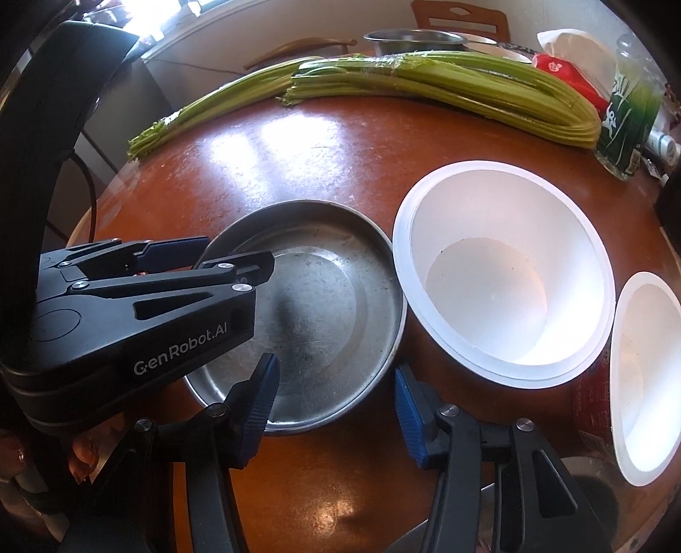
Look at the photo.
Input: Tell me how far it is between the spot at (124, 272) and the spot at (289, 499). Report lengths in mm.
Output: 154 millimeters.
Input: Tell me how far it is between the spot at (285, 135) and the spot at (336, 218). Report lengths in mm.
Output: 170 millimeters.
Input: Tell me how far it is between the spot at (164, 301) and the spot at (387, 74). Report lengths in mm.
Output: 310 millimeters.
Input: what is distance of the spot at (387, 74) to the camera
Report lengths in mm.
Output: 217 millimeters.
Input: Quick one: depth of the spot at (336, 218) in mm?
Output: 155 millimeters.
